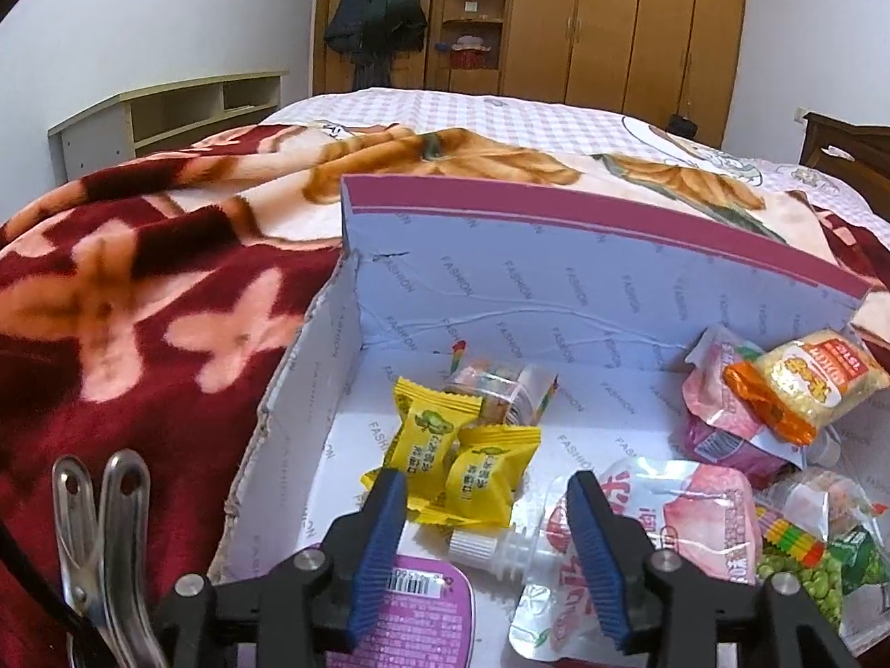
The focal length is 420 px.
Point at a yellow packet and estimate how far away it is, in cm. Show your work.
Position in the image: (430, 415)
Opposite edges: (411, 503), (438, 391)
Size in pixels = sqrt((438 - 411)^2 + (503 - 391)^2) = 115 px
Actual size: about 4.3 cm
Depth = focal length * actual size / size in pixels = 420 * 4.3 / 115 = 15.7 cm
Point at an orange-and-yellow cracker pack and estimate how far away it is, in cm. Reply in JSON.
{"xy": [805, 384], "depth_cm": 13.8}
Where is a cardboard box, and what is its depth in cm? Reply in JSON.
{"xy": [597, 288], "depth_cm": 18.2}
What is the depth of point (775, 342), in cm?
19.2
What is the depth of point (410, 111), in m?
0.687
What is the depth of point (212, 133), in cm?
114.6
